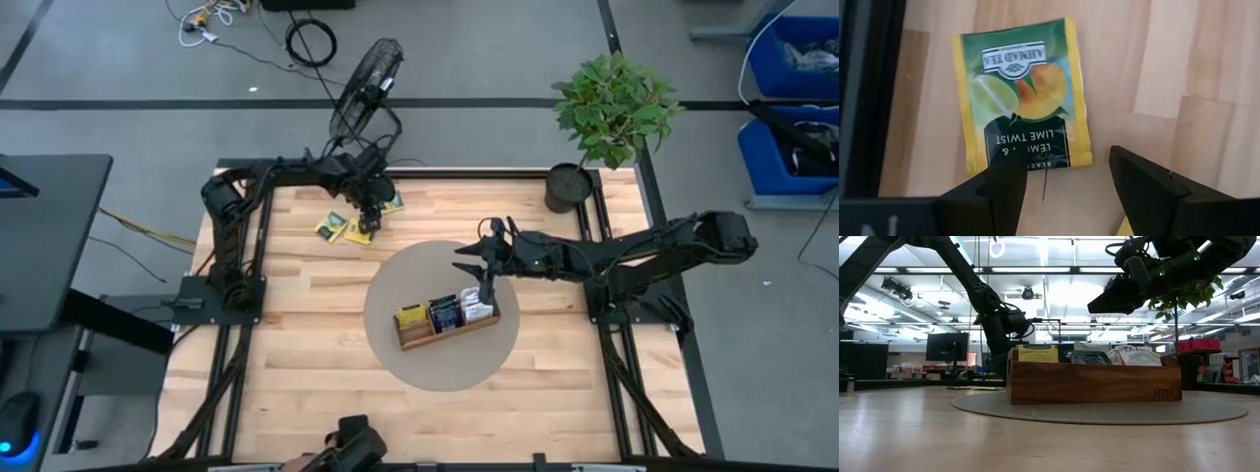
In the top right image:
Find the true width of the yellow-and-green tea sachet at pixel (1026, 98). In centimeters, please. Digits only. 6.3
